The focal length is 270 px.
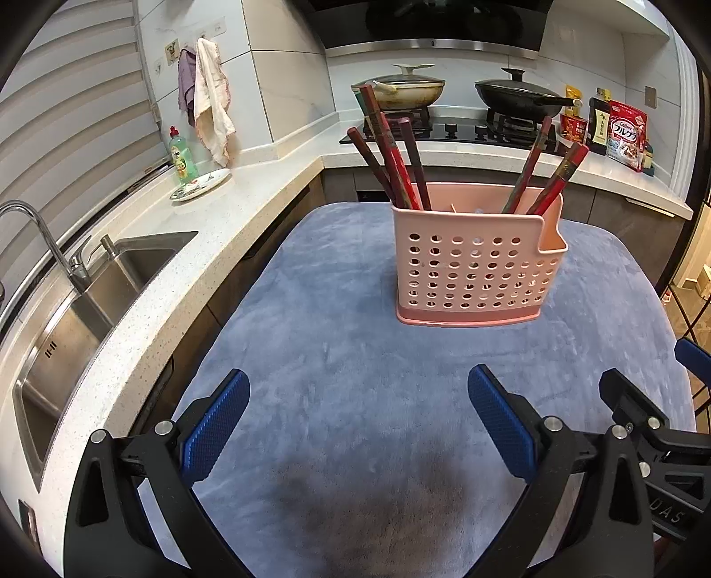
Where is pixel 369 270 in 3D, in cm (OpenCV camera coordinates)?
(1.8, -2.6, 38.8)

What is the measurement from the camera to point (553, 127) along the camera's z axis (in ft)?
1.969

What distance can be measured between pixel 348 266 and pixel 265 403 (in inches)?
8.88

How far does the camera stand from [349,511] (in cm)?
17.4

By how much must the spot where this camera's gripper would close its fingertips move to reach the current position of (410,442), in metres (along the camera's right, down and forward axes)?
(0.049, 0.103, 0.084)

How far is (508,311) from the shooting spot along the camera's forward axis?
0.280m

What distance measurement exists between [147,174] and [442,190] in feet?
3.230

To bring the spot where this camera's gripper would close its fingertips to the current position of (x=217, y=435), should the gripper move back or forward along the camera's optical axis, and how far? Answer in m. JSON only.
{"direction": "back", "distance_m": 0.055}

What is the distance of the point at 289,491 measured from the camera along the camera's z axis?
7.46 inches

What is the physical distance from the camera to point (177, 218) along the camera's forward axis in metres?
0.540

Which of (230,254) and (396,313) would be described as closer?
(396,313)

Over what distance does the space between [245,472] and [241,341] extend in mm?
167

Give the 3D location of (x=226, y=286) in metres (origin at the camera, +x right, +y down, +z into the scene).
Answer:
(-0.213, -0.004, 0.415)

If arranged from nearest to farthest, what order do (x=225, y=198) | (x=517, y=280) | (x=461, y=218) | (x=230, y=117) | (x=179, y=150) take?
(x=461, y=218)
(x=517, y=280)
(x=225, y=198)
(x=230, y=117)
(x=179, y=150)

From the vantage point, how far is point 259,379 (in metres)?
0.280

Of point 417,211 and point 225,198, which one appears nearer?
point 417,211

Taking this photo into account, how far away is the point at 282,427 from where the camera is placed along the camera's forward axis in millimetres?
237

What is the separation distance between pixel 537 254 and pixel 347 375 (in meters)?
0.227

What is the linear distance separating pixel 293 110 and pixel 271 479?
3.149 ft

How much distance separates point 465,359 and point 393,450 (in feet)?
0.400

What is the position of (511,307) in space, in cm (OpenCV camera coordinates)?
(17.6, 2.2, 27.6)

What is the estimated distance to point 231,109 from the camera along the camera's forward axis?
619mm

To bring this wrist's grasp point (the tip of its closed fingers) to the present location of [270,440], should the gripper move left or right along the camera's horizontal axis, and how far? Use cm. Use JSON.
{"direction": "left", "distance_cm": 8.4}

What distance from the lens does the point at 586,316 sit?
0.269 m

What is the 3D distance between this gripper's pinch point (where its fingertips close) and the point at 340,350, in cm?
17.0

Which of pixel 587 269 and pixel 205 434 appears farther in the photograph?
pixel 587 269

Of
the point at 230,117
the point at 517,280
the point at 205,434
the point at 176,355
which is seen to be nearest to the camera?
the point at 205,434
